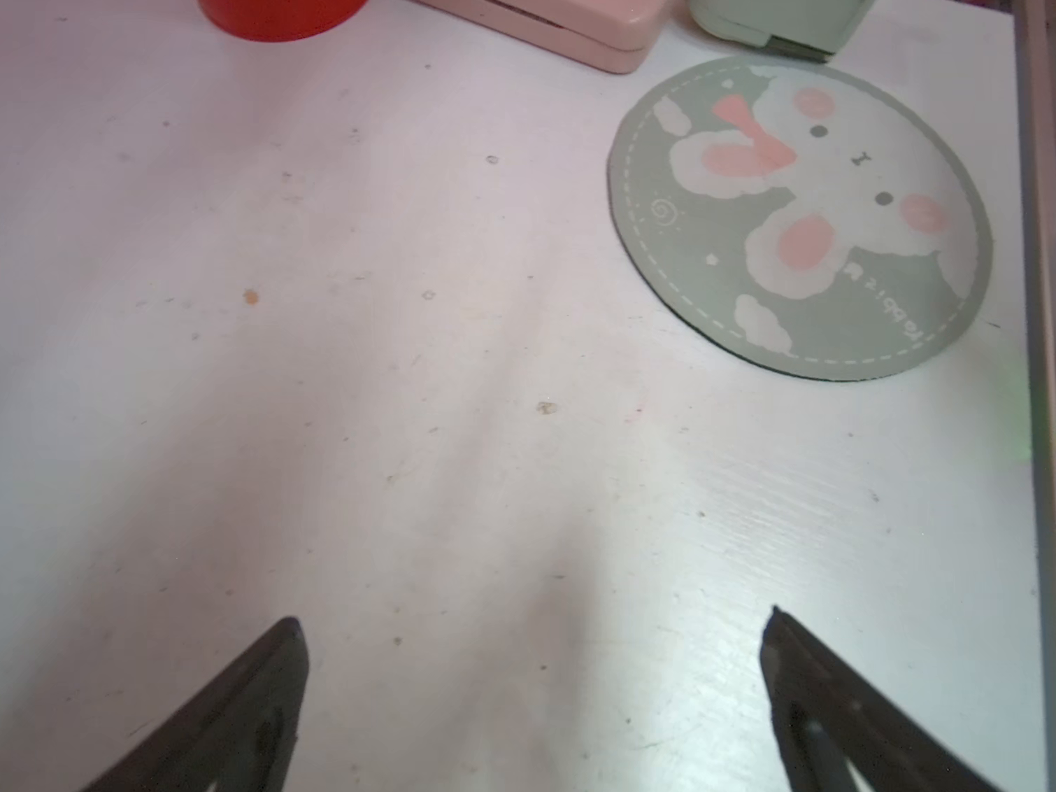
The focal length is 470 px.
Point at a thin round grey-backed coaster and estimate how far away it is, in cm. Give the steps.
Pixel: (800, 209)
Opposite edges: (614, 144), (984, 292)
Size in pixels = sqrt((984 - 614)**2 + (292 - 144)**2) = 399 px
True size ~ 17.6 cm
Depth = focal length * true size / size in pixels = 470 * 17.6 / 399 = 20.7 cm
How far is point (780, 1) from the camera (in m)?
0.235
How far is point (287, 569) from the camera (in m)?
0.163
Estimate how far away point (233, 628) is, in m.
0.156
